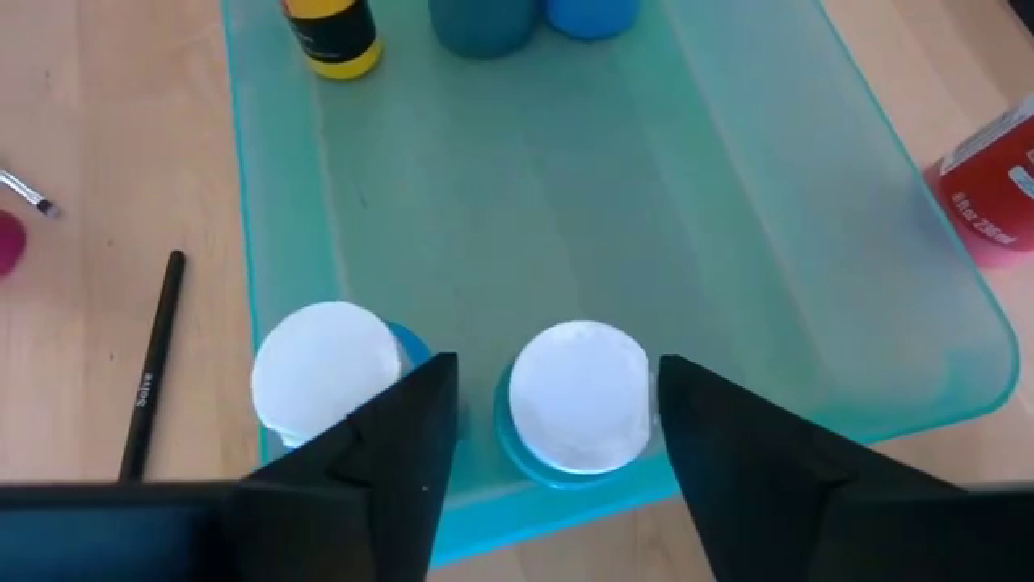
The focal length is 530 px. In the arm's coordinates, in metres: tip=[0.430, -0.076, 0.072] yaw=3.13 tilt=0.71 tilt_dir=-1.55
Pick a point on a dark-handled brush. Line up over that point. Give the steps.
Dark-handled brush: pixel (152, 364)
Spot straight below the gripper: (565, 376)
Error right in the image ≈ -0.145 m
Error up in the image ≈ 0.018 m
Image right, in the arm's axes = (cos(yaw), sin(yaw)) = (cos(3.13), sin(3.13)) = (-1.000, 0.012)
Image up, in the arm's axes = (-sin(yaw), cos(yaw)) = (-0.012, -1.000)
Move = error right × image right + error up × image up = -0.145 × (-1.000, 0.012) + 0.018 × (-0.012, -1.000) = (0.145, -0.020) m
Target = tip + move = (0.430, -0.076) + (0.145, -0.020) = (0.575, -0.096) m
Length of the move = √(0.145² + (-0.020)²) = 0.146 m
Already lined up (within 0.02 m)? 0.146 ≥ 0.02, so no
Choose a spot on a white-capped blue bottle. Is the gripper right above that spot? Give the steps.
White-capped blue bottle: pixel (577, 403)
Spot straight below the gripper: (565, 376)
Error right in the image ≈ 0.001 m
Error up in the image ≈ -0.008 m
Image right, in the arm's axes = (cos(yaw), sin(yaw)) = (cos(3.13), sin(3.13)) = (-1.000, 0.012)
Image up, in the arm's axes = (-sin(yaw), cos(yaw)) = (-0.012, -1.000)
Move = error right × image right + error up × image up = 0.001 × (-1.000, 0.012) + (-0.008) × (-0.012, -1.000) = (-0.001, 0.008) m
Target = tip + move = (0.430, -0.076) + (-0.001, 0.008) = (0.429, -0.068) m
Length of the move = √((-0.001)² + 0.008²) = 0.008 m
Lined up (within 0.02 m)? 0.008 < 0.02, so yes
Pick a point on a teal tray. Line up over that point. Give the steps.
Teal tray: pixel (776, 210)
Spot straight below the gripper: (565, 376)
Error right in the image ≈ 0.094 m
Error up in the image ≈ 0.083 m
Image right, in the arm's axes = (cos(yaw), sin(yaw)) = (cos(3.13), sin(3.13)) = (-1.000, 0.012)
Image up, in the arm's axes = (-sin(yaw), cos(yaw)) = (-0.012, -1.000)
Move = error right × image right + error up × image up = 0.094 × (-1.000, 0.012) + 0.083 × (-0.012, -1.000) = (-0.095, -0.082) m
Target = tip + move = (0.430, -0.076) + (-0.095, -0.082) = (0.335, -0.158) m
Length of the move = √((-0.095)² + (-0.082)²) = 0.125 m
Already lined up (within 0.02 m)? 0.125 ≥ 0.02, so no
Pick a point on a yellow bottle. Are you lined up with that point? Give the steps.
Yellow bottle: pixel (332, 37)
Spot straight below the gripper: (565, 376)
Error right in the image ≈ -0.086 m
Error up in the image ≈ 0.145 m
Image right, in the arm's axes = (cos(yaw), sin(yaw)) = (cos(3.13), sin(3.13)) = (-1.000, 0.012)
Image up, in the arm's axes = (-sin(yaw), cos(yaw)) = (-0.012, -1.000)
Move = error right × image right + error up × image up = -0.086 × (-1.000, 0.012) + 0.145 × (-0.012, -1.000) = (0.084, -0.146) m
Target = tip + move = (0.430, -0.076) + (0.084, -0.146) = (0.514, -0.222) m
Length of the move = √(0.084² + (-0.146)²) = 0.168 m
Lined up (within 0.02 m)? 0.168 ≥ 0.02, so no
